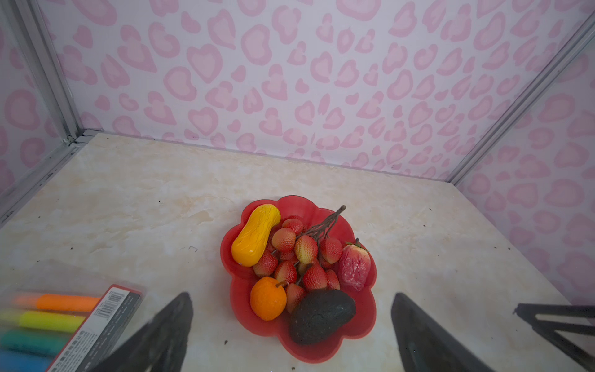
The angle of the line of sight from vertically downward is 52°.
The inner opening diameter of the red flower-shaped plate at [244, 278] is 0.235 m.
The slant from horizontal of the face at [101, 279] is 0°.
